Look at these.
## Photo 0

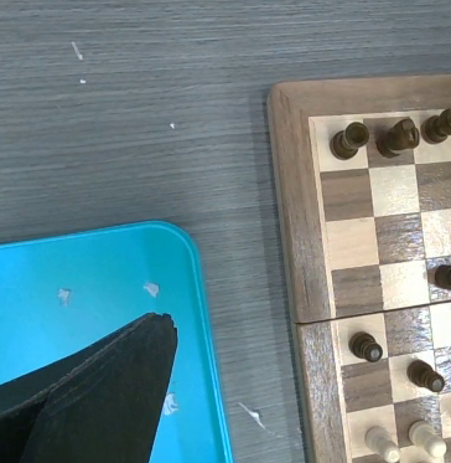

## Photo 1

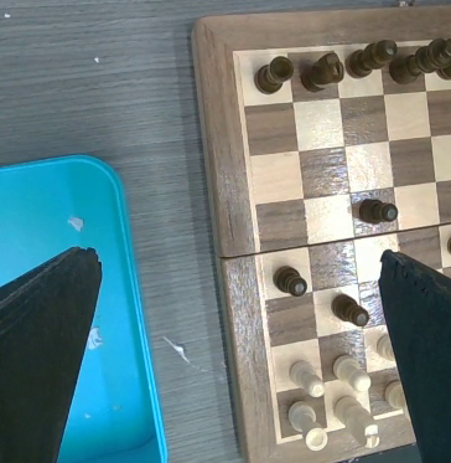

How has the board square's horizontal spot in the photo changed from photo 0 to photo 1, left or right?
left

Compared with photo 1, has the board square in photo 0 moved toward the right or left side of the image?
right

